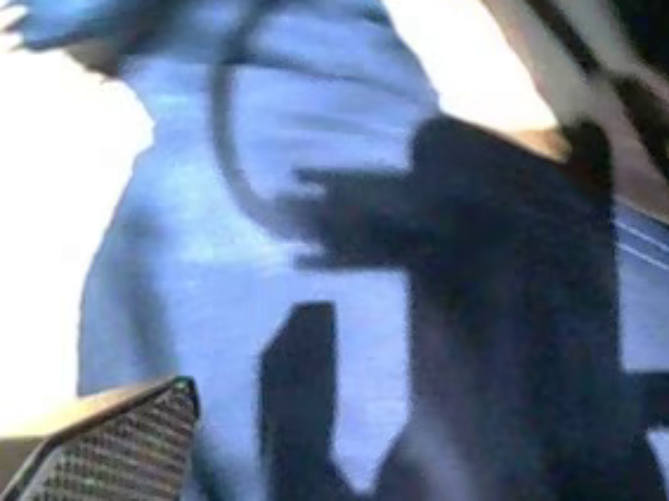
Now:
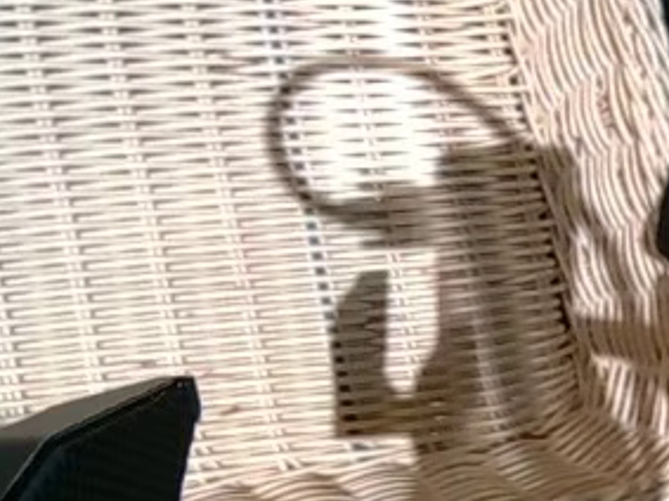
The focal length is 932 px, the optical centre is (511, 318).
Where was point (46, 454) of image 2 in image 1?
on the gripper
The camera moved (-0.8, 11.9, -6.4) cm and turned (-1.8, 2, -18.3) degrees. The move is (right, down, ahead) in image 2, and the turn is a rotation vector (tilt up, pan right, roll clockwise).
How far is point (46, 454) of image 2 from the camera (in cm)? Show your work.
Same point in image 1: it moves with the camera, so can't triangulate
Estimated depth ≈ 8.2 cm
